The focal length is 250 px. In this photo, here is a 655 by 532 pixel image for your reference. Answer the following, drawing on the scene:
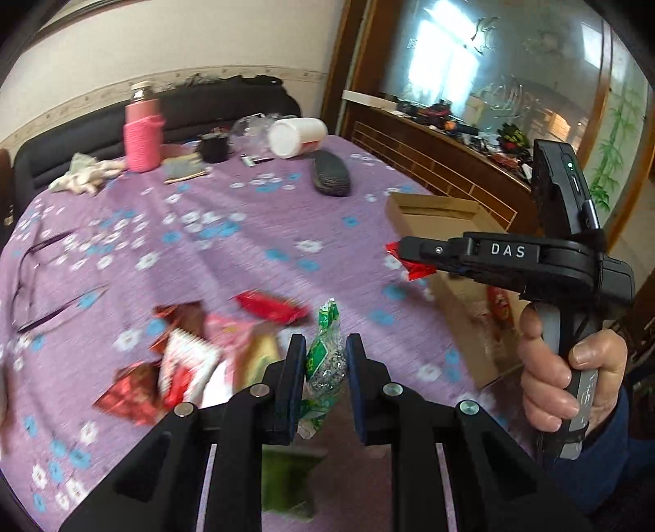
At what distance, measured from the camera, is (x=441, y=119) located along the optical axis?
0.894 m

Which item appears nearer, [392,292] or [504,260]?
[504,260]

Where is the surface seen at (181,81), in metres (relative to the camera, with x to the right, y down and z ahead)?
(-0.839, -1.127, 0.952)

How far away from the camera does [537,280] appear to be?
104 millimetres

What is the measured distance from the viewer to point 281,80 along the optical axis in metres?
1.248

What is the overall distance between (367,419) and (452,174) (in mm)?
1061

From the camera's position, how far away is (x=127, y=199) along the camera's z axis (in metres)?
0.304

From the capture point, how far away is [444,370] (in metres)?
0.207

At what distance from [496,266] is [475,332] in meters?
0.136

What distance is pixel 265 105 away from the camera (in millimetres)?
1210

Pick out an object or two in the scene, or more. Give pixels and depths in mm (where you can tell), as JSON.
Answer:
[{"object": "purple flowered tablecloth", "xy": [213, 254], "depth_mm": 252}, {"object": "black cup", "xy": [215, 147], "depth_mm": 415}, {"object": "green-and-silver candy packet", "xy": [325, 360], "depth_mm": 105}, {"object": "pink flask", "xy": [141, 135], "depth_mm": 321}, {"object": "dark glasses case", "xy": [330, 174]}, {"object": "wooden cabinet", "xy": [442, 147], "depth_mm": 865}]

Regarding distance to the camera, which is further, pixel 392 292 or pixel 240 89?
pixel 240 89

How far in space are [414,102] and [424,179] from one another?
0.544 m

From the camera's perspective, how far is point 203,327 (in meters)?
0.170

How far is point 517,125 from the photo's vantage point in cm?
66.9

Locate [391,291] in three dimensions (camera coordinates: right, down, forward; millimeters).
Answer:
(72, 18, 270)

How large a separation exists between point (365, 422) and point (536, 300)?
13.8 centimetres

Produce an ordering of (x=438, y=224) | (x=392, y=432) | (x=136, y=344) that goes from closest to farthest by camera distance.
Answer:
1. (x=392, y=432)
2. (x=136, y=344)
3. (x=438, y=224)
